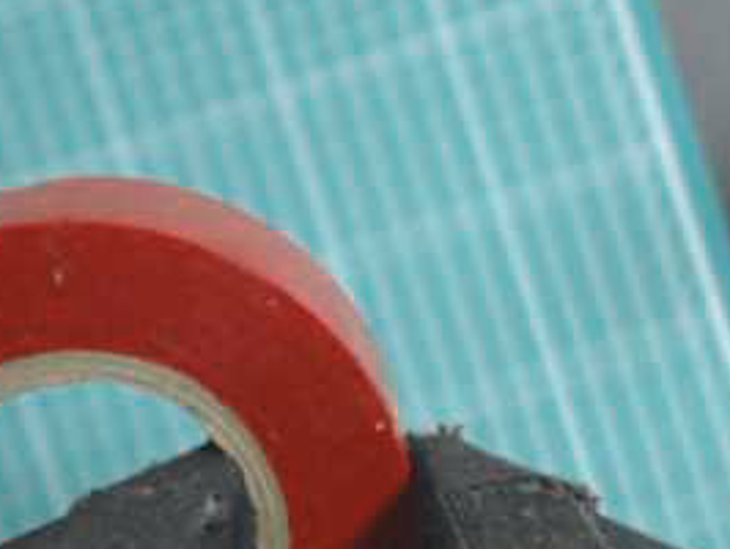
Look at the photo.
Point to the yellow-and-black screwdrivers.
Not in the image.

